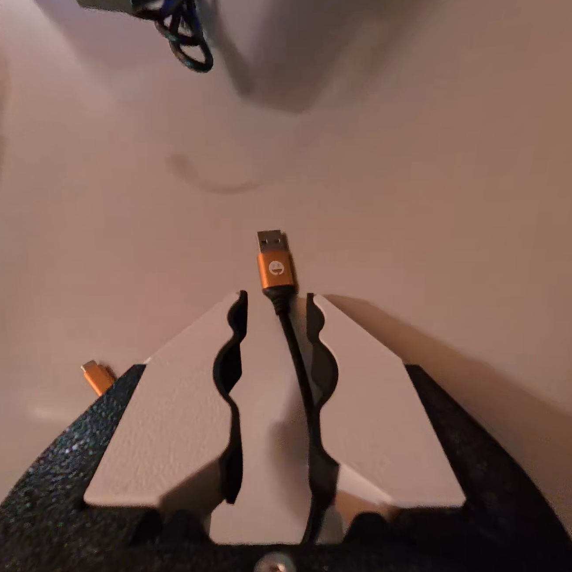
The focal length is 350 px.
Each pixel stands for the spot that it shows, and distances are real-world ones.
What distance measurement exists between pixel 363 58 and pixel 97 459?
198mm

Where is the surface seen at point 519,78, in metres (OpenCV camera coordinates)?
(0.089, -0.077, 0.150)

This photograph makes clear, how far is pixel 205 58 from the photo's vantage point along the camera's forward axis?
217 mm

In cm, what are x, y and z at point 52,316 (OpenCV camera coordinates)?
(-16.2, 2.3, 24.1)

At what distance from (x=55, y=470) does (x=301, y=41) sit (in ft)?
0.72

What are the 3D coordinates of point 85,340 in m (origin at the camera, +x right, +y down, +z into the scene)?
(-0.128, 0.036, 0.221)

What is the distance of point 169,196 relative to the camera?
0.718 ft

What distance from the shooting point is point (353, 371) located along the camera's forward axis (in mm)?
92

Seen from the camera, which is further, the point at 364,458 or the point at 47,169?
the point at 47,169

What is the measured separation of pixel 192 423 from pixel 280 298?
94mm

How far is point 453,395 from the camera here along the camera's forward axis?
12.7cm

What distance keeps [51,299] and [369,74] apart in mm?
238

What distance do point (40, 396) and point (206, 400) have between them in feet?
0.69

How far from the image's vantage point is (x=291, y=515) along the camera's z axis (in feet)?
0.45

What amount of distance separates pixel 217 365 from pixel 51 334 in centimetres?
20.2

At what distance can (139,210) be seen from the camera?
228 millimetres

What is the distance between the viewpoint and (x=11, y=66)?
35.2cm

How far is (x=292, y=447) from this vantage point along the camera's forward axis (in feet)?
0.48

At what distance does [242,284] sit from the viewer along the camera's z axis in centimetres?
18.0
